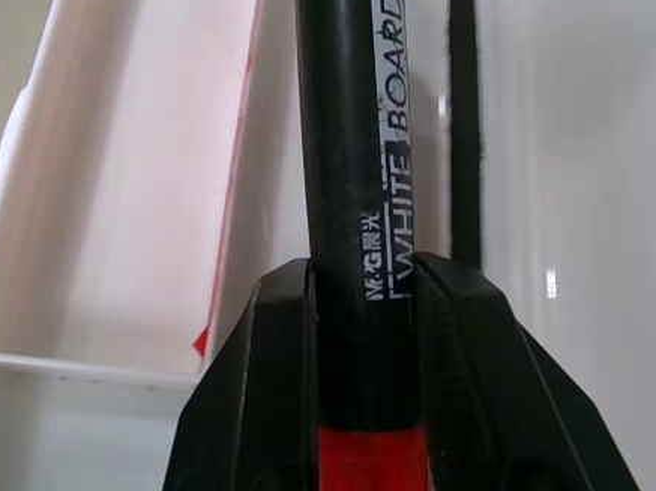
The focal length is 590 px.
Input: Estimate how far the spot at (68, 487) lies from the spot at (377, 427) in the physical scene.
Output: 5.9 centimeters
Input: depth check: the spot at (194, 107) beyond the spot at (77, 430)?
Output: yes
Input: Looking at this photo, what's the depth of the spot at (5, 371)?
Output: 11.0 centimeters
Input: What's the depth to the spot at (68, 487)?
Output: 10.6 centimeters
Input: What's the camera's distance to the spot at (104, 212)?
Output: 12.4 centimeters
